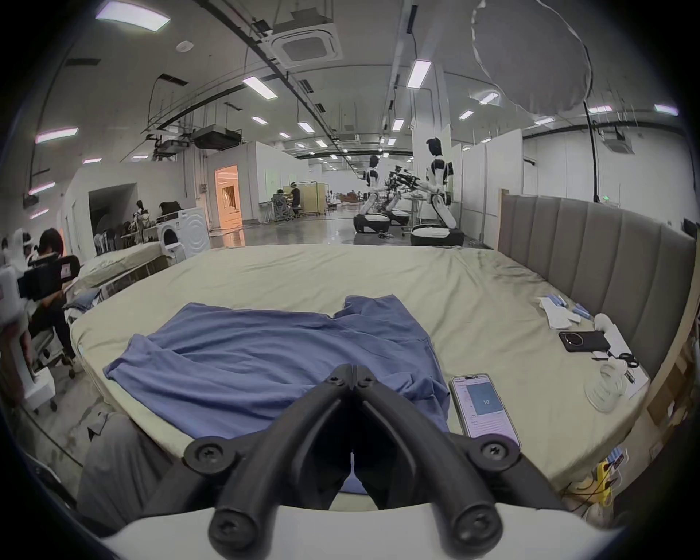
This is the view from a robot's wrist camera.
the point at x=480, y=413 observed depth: 21.0 cm
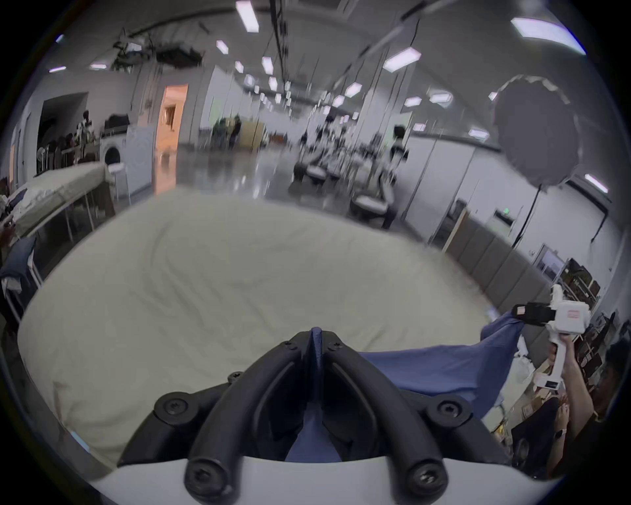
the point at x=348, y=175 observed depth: 443.8 cm
